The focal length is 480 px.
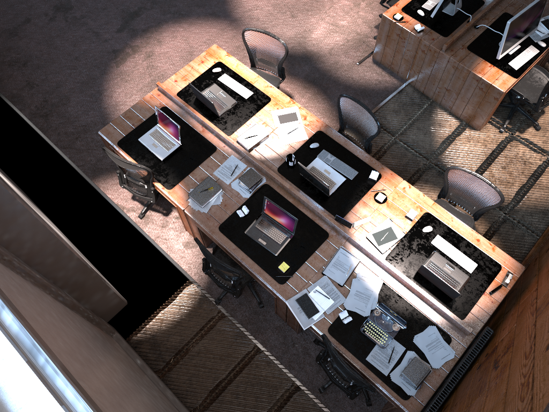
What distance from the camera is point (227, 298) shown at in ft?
16.4

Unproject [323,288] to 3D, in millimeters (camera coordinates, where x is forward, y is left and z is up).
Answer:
(4265, -440, -743)

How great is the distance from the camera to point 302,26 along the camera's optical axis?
677 centimetres

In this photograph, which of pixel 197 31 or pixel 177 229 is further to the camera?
pixel 197 31

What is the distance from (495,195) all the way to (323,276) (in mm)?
1774

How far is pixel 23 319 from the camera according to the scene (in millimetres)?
1839

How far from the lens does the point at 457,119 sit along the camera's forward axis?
6025 millimetres

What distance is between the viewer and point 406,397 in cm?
385

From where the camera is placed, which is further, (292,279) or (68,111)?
(68,111)

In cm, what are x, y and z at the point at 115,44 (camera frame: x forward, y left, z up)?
(665, 222, 226)

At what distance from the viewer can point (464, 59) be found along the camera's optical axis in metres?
5.50

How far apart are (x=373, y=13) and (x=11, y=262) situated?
5906 mm

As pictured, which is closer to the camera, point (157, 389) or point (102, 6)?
point (157, 389)

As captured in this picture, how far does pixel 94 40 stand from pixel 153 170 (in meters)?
2.99

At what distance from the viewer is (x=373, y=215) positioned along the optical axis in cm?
460

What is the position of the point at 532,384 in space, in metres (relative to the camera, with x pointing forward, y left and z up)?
(2.47, -1.34, -0.93)

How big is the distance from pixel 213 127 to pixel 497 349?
10.9 ft

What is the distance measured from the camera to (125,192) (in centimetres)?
558

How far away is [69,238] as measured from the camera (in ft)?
17.5

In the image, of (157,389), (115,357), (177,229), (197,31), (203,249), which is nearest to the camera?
(115,357)

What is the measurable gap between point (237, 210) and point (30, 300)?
2258 millimetres

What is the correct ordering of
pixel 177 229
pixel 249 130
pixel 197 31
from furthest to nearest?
1. pixel 197 31
2. pixel 177 229
3. pixel 249 130

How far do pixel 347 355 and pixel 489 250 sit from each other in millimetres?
1676
